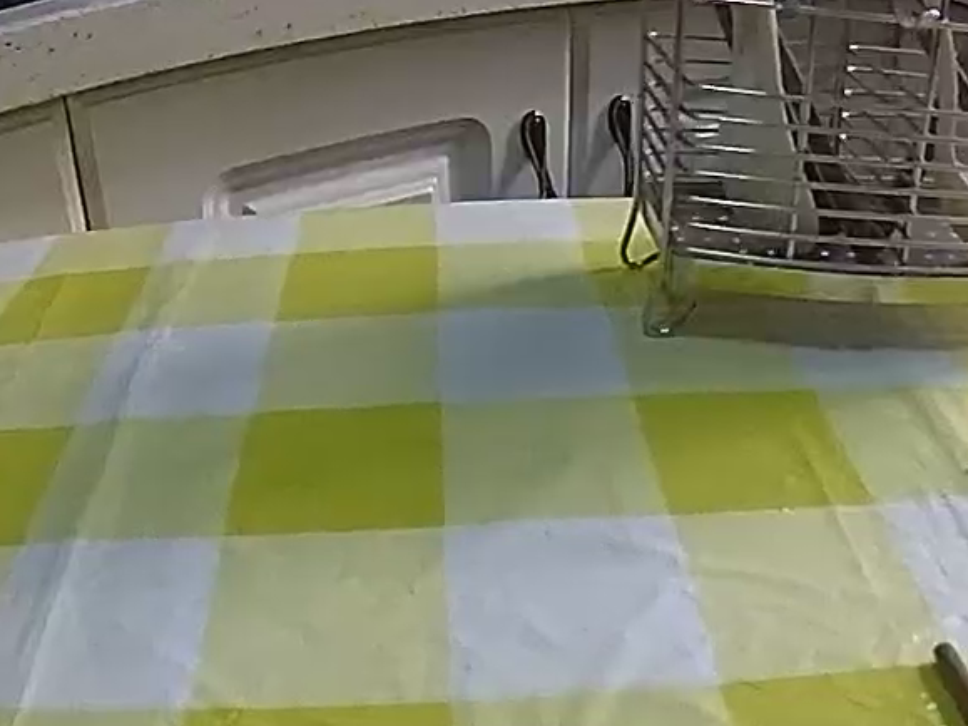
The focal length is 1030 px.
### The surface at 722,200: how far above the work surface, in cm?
4.8 cm

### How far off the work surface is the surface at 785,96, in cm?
8.6 cm

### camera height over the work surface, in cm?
16.4 cm

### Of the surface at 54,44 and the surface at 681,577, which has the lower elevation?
the surface at 681,577

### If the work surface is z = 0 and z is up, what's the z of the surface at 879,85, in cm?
9.0 cm

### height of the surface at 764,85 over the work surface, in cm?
8.7 cm

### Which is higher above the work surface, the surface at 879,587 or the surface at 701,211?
the surface at 701,211

